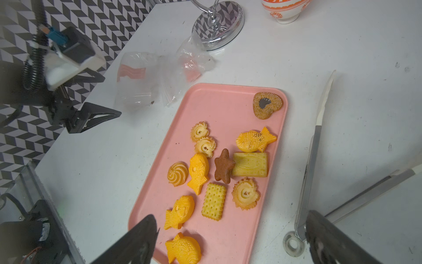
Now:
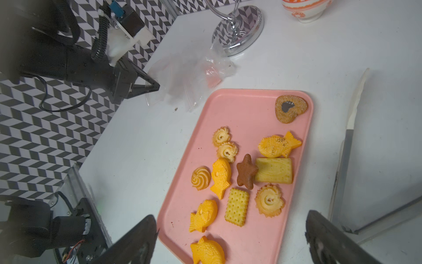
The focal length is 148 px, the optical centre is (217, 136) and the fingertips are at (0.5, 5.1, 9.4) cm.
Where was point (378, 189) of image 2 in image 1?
[340, 180]
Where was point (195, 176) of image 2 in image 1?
[172, 172]
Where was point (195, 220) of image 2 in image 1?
[170, 217]
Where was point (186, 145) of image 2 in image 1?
[162, 140]
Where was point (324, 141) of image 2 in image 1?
[296, 137]
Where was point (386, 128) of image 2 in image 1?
[349, 125]
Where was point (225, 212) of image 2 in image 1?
[202, 207]
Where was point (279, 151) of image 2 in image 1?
[255, 145]
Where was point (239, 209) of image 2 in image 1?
[216, 203]
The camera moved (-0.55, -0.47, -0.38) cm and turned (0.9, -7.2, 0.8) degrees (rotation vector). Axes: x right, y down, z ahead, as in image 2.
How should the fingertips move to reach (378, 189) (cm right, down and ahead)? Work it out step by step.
Match in image 1: (340, 180)
Lens distortion: small
With the camera's turn undone = (340, 180) rotated by (-0.9, 7.2, -0.8) degrees = (377, 186)
Parallax in y = 186 - 189 = -3 px, too small to triangulate
Depth by eye ~ 17.3 cm
Right of the camera ~ 18.9 cm
Down from the camera ~ 5.8 cm
From the fingertips = (right, down, depth) - fingertips = (18.9, 5.8, 17.3) - (0.5, 5.1, 9.4) = (18.4, 0.7, 7.9) cm
Between the fingers? no
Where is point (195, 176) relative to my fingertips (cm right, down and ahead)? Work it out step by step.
Match in image 1: (172, 172)
Lens distortion: small
With the camera's turn undone = (172, 172) rotated by (-0.9, 7.2, -0.8) degrees = (192, 174)
Parallax in x = 192 - 195 = -3 px, too small to triangulate
Depth by eye ~ 27.4 cm
Right of the camera ~ -4.1 cm
Down from the camera ~ 7.0 cm
From the fingertips = (right, down, depth) - fingertips = (-4.1, 7.0, 27.4) - (0.5, 5.1, 9.4) = (-4.6, 1.9, 18.0) cm
Between the fingers? no
